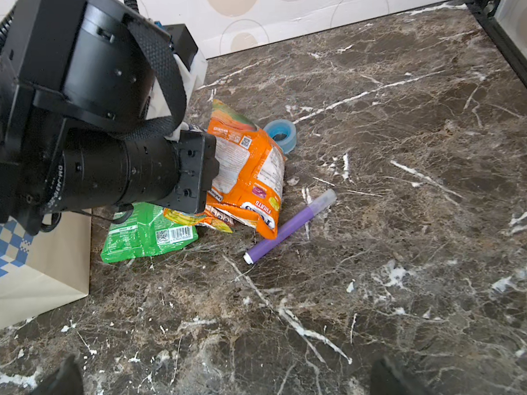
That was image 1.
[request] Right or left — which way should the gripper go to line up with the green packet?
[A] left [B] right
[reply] [A] left
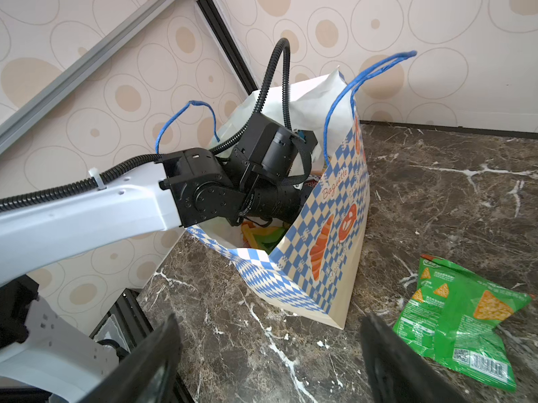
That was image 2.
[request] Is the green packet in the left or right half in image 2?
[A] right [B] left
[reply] [A] right
